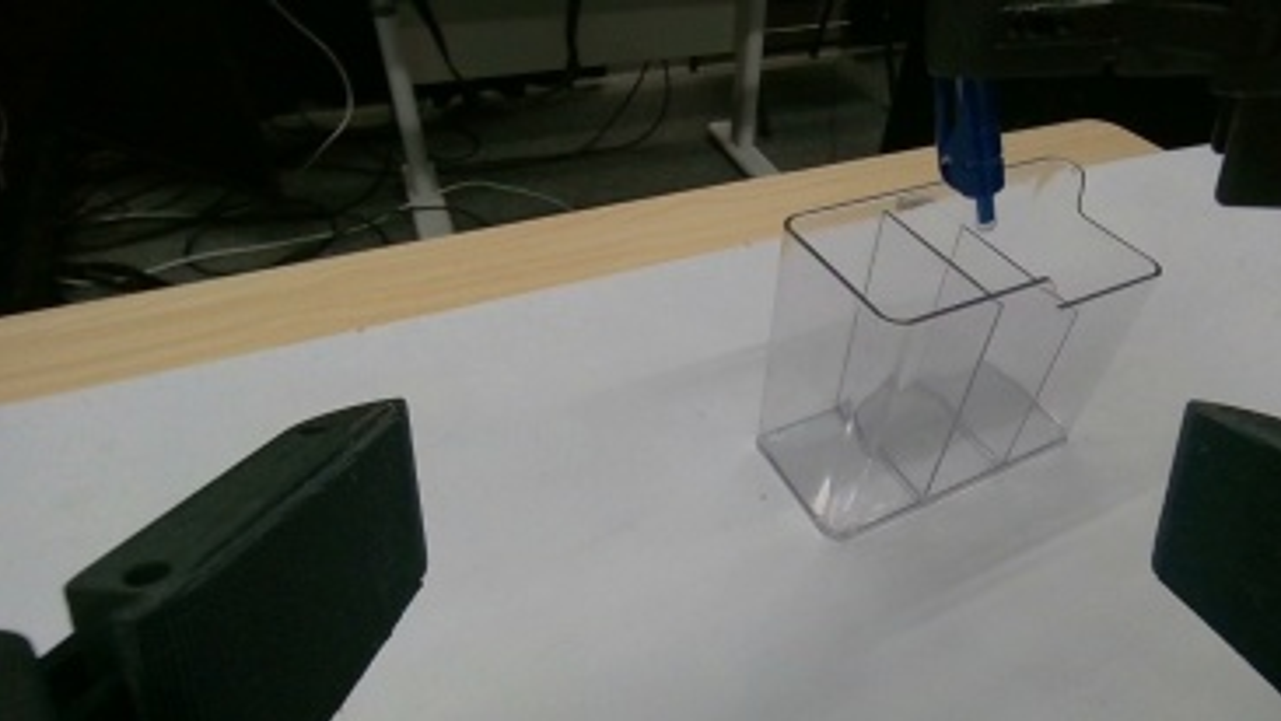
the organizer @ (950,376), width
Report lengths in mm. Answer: 146 millimeters.
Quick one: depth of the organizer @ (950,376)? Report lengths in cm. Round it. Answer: 24 centimeters.
